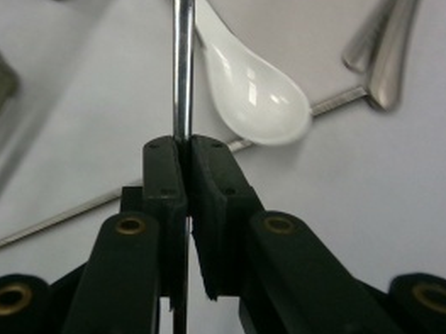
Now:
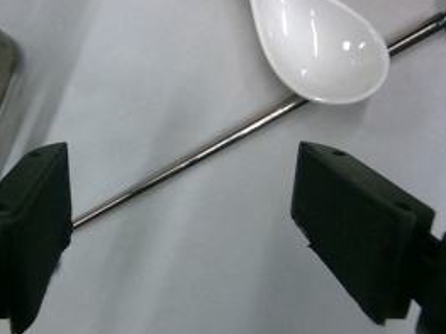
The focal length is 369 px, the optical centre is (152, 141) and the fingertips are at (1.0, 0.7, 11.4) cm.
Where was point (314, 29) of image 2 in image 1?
[255, 87]
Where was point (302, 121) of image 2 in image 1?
[245, 160]
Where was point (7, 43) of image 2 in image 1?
[10, 72]
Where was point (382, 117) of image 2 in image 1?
[312, 166]
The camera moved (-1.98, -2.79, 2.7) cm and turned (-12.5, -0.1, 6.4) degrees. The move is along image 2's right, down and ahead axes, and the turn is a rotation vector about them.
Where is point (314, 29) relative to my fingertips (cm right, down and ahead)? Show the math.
Same point in image 1: (255, 87)
Lens distortion: small
Corrected for the turn = (255, 87) rotated by (12.5, 0.1, -6.4) degrees = (250, -12)
Shift in x = 250 − 314 = -64 px
Pixels from centre = 250 − 152 = 98 px
Depth = (focal length × move right − pixels from centre × move ahead) ÷ shift = (369 × (-1.98) − 98 × 2.7) ÷ (-64) = (-730.62 − 264.6) ÷ (-64) = -995.22 ÷ (-64) = 15.6 cm
Right of the camera = (x − centre x) × depth ÷ focal length = (314 − 152) × 15.6 ÷ 369 = 6.8 cm
Down from the camera = (y − centre y) × depth ÷ focal length = (29 − 141) × 15.6 ÷ 369 = -4.7 cm
Offset = (right, down, depth) − fingertips = (6.8, -4.7, 15.6) − (1.0, 0.7, 11.4) = (5.8, -5.4, 4.2) cm
Would closing now pinch that exact spot? no
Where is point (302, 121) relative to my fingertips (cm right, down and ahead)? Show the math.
Same point in image 1: (245, 160)
Lens distortion: small
Corrected for the turn = (245, 160) rotated by (12.5, 0.1, -6.4) degrees = (244, 68)
Shift in x = 244 − 302 = -58 px
Pixels from centre = 244 − 152 = 92 px
Depth = (focal length × move right − pixels from centre × move ahead) ÷ shift = (369 × (-1.98) − 92 × 2.7) ÷ (-58) = (-730.62 − 248.4) ÷ (-58) = -979.02 ÷ (-58) = 16.9 cm
Right of the camera = (x − centre x) × depth ÷ focal length = (302 − 152) × 16.9 ÷ 369 = 6.9 cm
Down from the camera = (y − centre y) × depth ÷ focal length = (121 − 141) × 16.9 ÷ 369 = -0.9 cm
Offset = (right, down, depth) − fingertips = (6.9, -0.9, 16.9) − (1.0, 0.7, 11.4) = (5.9, -1.6, 5.5) cm
Would closing now pinch that exact spot? no
